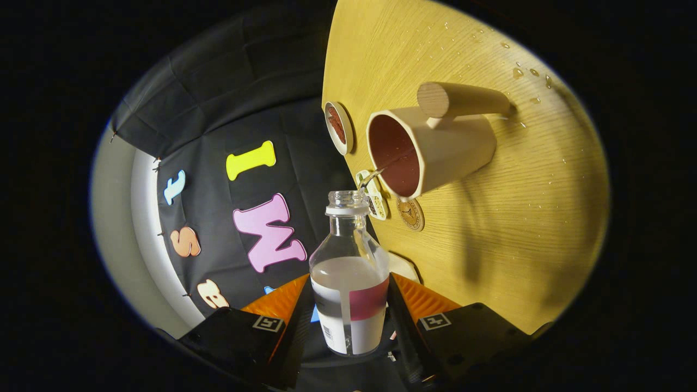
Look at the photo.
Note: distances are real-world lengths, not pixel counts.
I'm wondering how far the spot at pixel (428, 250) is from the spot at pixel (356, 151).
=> approx. 394 mm
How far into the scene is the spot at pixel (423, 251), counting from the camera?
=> approx. 354 mm
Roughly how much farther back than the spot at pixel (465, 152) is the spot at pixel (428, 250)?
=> approx. 230 mm
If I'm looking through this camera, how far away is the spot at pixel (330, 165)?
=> approx. 807 mm
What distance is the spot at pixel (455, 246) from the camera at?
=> approx. 249 mm
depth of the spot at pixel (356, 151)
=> approx. 543 mm
